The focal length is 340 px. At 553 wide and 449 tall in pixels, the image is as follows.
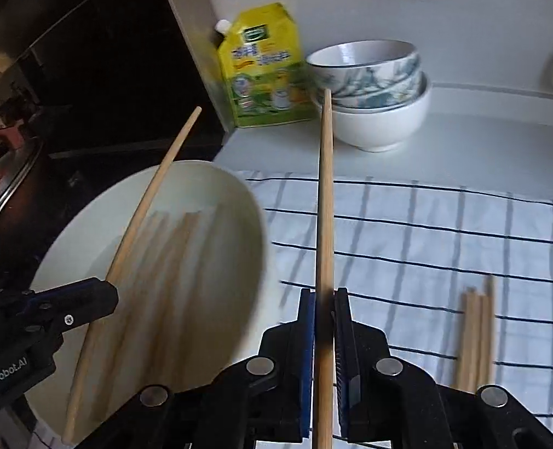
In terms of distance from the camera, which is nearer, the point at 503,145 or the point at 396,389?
the point at 396,389

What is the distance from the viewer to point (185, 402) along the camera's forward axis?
0.07m

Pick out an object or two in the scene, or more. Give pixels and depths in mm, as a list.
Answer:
- plate (232, 200): 329 mm

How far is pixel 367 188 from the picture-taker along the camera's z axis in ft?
1.06

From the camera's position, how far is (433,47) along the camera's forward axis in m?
0.34

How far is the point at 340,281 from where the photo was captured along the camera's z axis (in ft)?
0.94

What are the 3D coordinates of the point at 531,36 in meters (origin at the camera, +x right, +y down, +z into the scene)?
(0.293, -0.228, 0.267)

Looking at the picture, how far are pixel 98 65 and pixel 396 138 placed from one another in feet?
1.58

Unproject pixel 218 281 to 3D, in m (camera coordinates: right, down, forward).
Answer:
(-0.053, 0.050, 0.297)

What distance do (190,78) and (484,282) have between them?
43.3 cm

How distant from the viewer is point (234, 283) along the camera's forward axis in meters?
0.29

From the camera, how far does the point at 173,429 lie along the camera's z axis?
0.215ft

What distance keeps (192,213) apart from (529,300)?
340mm

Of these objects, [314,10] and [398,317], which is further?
[314,10]

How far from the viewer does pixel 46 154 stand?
0.39m

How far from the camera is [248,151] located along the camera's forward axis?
467mm

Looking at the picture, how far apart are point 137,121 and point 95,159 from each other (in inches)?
6.89

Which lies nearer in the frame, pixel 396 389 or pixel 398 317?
pixel 396 389
